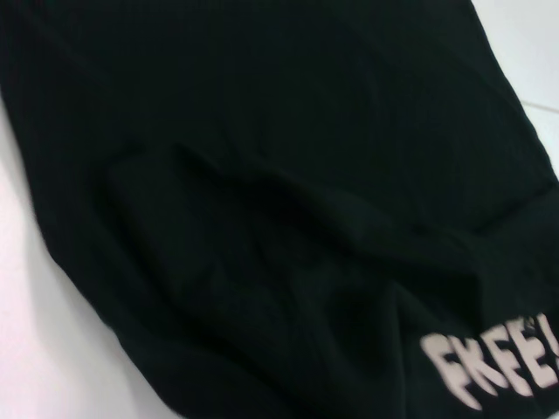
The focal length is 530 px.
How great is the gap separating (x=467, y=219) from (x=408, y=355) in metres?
0.145

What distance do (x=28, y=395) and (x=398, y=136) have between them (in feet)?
1.044

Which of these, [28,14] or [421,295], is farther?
[421,295]

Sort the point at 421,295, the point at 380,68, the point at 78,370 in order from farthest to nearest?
the point at 380,68
the point at 421,295
the point at 78,370

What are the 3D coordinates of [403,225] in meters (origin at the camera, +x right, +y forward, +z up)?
(0.092, 0.377, -0.009)

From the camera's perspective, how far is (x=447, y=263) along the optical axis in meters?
0.368

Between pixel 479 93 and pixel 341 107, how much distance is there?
205 mm

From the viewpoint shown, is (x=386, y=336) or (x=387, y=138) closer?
(x=386, y=336)

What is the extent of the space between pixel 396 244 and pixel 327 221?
0.058 metres

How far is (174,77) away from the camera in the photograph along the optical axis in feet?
1.041

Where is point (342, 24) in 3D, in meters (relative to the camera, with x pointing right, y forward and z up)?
(0.058, 0.448, 0.158)

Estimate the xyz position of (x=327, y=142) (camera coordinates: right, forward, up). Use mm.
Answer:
(38, 377, 50)

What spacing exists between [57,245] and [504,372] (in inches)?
11.85

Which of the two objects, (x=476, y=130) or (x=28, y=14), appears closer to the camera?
(x=28, y=14)

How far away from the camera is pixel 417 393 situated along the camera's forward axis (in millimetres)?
321

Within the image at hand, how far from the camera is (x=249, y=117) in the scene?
34.0 cm

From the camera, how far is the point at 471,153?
0.470 meters

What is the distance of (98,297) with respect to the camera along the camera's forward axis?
0.234m

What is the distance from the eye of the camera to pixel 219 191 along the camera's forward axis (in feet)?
0.976

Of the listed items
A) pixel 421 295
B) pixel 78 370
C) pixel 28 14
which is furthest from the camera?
pixel 421 295

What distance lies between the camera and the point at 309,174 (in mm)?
348

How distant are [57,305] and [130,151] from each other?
8.9 centimetres

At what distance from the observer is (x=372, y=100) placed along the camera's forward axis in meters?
0.423
